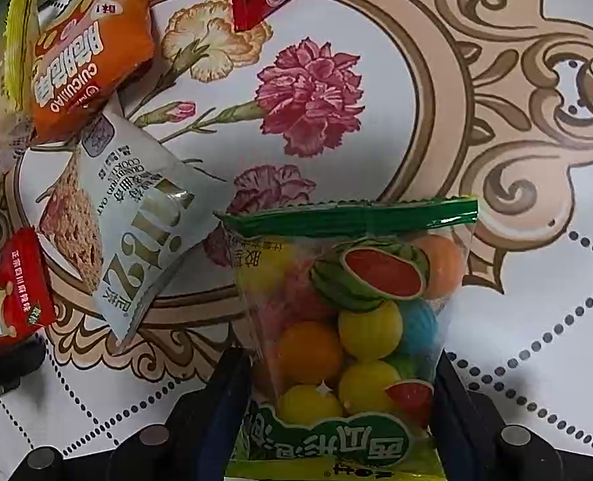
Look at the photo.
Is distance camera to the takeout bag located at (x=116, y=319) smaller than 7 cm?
I don't see any takeout bag in this image.

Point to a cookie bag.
(x=128, y=228)

